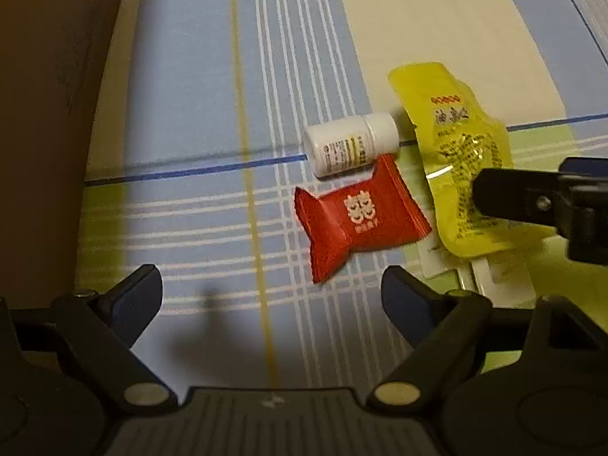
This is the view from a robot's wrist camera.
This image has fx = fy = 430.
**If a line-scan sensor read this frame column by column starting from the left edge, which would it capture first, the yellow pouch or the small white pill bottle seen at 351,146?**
The small white pill bottle.

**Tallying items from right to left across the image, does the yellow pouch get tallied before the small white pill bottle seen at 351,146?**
Yes.

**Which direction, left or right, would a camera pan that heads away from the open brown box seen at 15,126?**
Right.

